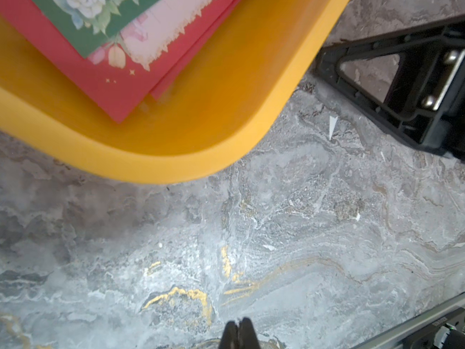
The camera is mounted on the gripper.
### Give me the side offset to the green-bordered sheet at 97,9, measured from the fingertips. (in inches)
2.6 inches to the left

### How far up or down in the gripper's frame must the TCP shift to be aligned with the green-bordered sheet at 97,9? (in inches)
4.3 inches up

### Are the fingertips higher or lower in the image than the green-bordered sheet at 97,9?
lower

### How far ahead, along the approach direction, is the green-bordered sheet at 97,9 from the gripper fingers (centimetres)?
7.1 centimetres

